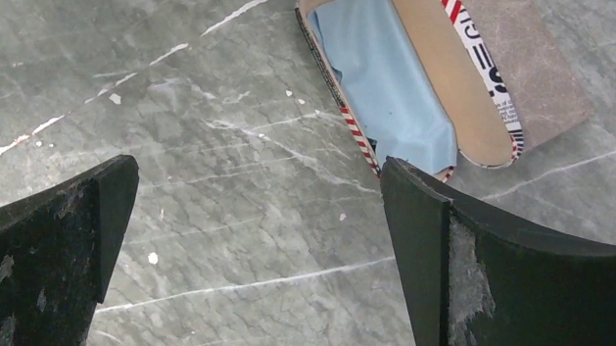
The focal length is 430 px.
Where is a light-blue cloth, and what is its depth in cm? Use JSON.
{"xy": [357, 27], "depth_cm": 29.0}
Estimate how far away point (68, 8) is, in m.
0.31
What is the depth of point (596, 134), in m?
0.31
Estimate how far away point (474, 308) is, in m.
0.08
